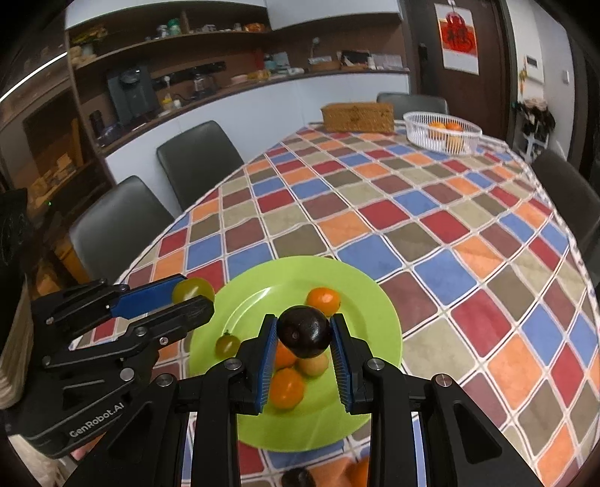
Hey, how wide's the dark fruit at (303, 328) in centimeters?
2.8 centimeters

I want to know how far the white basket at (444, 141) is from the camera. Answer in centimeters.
49.9 centimeters

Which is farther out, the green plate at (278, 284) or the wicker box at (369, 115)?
The wicker box

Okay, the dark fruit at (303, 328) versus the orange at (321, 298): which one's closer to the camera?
The dark fruit

